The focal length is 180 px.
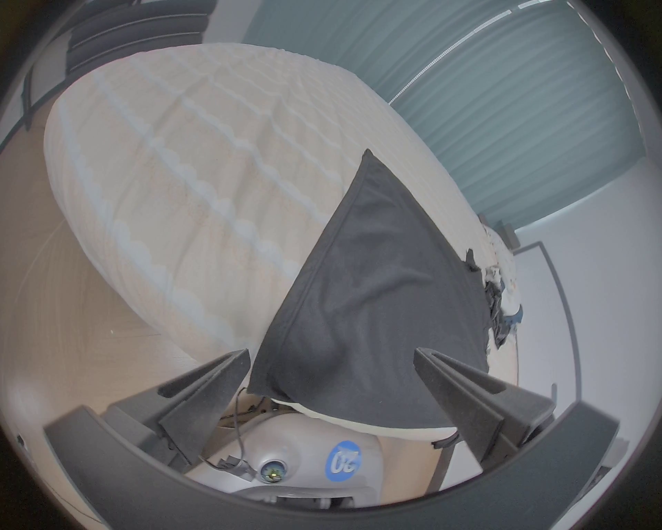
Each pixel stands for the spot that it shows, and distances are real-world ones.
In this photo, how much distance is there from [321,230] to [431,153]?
1.22 meters

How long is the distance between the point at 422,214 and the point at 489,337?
19.59 inches

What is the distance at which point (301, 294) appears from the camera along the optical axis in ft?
0.50

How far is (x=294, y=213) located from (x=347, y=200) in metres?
0.09

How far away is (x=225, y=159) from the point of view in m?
0.15

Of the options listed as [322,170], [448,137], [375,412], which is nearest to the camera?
[375,412]

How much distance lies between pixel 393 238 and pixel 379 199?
70 mm

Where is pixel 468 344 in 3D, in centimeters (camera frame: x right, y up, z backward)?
(31.8, -18.4, -32.8)

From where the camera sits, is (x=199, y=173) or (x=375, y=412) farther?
(x=375, y=412)

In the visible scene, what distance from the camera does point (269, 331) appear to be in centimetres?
13.0

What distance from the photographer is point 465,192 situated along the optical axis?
1380 millimetres

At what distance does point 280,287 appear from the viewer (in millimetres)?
148

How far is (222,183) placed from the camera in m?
0.14

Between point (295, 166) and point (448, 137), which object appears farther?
point (448, 137)

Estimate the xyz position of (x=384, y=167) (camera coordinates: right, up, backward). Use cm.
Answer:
(11.6, 21.0, -34.7)

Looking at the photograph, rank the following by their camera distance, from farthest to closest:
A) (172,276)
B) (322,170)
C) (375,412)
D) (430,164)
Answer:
(430,164) → (322,170) → (375,412) → (172,276)

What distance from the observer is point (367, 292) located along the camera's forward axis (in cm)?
19.2

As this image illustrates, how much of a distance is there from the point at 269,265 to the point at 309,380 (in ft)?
0.34

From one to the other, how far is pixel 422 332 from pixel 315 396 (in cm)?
17.7

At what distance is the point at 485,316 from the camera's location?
0.45m

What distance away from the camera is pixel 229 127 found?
165 millimetres

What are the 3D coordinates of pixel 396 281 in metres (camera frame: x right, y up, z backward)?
(0.087, -0.022, -0.228)

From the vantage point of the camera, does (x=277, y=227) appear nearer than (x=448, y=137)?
Yes
